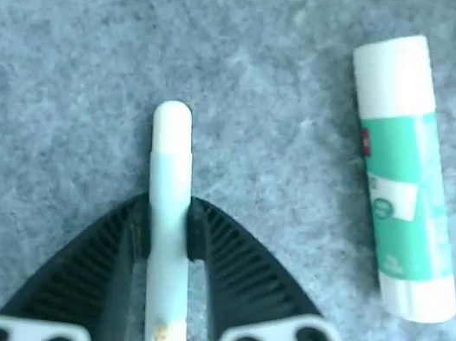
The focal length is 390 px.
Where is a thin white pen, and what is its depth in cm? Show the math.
Location: (170, 151)
Endpoints: (150, 220), (186, 221)
Span in the image = √((186 - 150)² + (221 - 220)²) = 36 px
Real span ≈ 1.0 cm
Distance = focal length · real span / span in the image = 390 · 1.0 / 36 = 10.8 cm
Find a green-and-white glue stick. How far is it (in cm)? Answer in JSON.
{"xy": [398, 184], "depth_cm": 11.1}
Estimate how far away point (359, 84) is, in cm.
11.9
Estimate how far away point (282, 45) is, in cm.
12.3
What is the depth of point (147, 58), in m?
0.12
